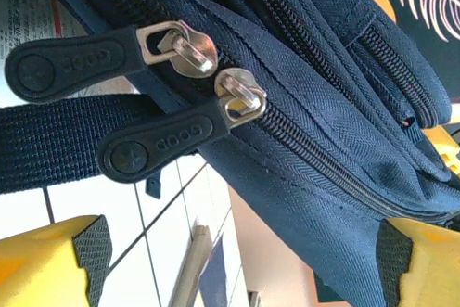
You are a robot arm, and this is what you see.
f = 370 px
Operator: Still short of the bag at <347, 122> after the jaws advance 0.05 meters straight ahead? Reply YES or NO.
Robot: NO
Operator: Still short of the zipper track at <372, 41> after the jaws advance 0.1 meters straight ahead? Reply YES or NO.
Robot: NO
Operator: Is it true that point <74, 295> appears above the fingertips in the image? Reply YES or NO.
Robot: NO
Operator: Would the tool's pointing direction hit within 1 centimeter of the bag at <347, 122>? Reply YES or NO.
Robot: NO
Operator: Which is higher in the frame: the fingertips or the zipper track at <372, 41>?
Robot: The zipper track at <372, 41>
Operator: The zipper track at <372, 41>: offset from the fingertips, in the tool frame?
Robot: Right by 4.7 centimeters; up by 3.3 centimeters; forward by 6.0 centimeters
